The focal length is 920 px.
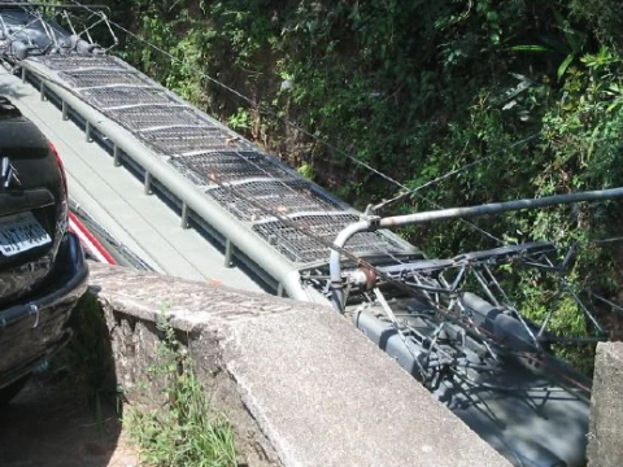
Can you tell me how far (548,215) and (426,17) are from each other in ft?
8.44

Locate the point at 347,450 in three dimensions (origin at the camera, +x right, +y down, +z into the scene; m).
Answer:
(0.12, 0.77, 3.30)

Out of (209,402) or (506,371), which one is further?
(506,371)

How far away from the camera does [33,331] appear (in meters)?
3.41

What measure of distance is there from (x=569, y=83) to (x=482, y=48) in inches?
40.9

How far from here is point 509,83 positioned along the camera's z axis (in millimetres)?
9162

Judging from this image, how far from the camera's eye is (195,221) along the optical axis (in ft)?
22.5

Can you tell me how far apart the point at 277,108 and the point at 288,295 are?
21.5ft

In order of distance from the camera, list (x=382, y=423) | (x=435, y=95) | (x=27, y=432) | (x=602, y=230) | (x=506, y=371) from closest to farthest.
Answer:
1. (x=382, y=423)
2. (x=27, y=432)
3. (x=506, y=371)
4. (x=602, y=230)
5. (x=435, y=95)

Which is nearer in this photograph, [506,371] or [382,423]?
[382,423]

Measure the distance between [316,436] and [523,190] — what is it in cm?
604

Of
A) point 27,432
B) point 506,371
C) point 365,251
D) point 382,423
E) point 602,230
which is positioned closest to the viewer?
point 382,423

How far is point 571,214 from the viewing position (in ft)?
27.7

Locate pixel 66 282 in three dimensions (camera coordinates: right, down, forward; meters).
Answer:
(-1.01, 0.20, 3.74)

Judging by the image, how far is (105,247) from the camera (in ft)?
21.8

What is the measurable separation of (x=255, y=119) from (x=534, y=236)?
16.4 ft

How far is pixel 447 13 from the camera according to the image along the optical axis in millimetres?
9501

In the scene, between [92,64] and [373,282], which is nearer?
[373,282]

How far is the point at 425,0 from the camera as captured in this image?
9678 mm

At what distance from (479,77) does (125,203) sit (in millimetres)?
4129

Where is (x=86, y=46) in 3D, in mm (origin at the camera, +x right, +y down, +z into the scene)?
(-2445, -2037, 9816)

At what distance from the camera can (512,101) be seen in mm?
9027

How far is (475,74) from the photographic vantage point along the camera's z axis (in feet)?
31.1
